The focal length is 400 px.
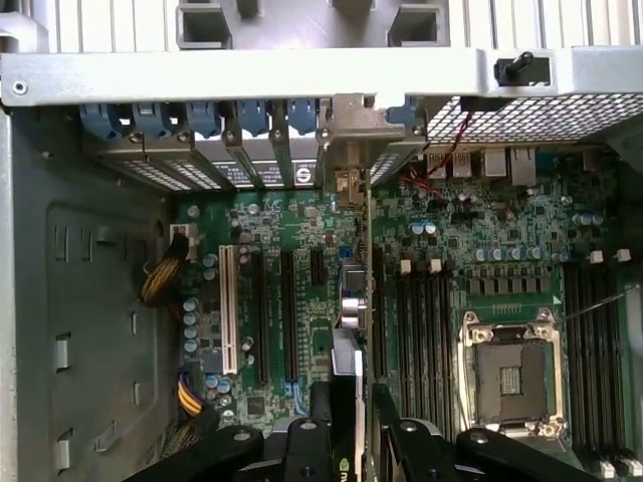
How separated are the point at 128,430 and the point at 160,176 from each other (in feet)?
0.446

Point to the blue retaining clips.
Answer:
(202, 115)

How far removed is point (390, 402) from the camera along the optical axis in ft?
0.381

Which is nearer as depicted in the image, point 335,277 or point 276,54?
point 276,54

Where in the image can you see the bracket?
(352,121)

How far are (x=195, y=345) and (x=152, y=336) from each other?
0.032 meters

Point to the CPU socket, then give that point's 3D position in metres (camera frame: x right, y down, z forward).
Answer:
(510, 372), at (0.137, 0.091, 0.282)

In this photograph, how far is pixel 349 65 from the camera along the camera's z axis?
13.1 cm

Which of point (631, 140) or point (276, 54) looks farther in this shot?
point (631, 140)

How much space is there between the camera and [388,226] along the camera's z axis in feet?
0.932

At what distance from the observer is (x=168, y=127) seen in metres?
0.163

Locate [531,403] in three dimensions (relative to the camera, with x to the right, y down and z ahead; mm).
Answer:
(152, 113, 281)

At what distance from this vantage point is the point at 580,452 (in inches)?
11.00

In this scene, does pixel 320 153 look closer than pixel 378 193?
Yes

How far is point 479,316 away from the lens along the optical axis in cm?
28.3

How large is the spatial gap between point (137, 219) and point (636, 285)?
343 mm

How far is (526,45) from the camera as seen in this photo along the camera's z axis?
1.045 ft

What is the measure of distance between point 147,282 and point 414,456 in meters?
0.167

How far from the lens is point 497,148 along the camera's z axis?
0.844 feet

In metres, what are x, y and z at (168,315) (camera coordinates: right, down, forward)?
(-0.102, 0.047, 0.265)

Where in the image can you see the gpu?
(350, 301)
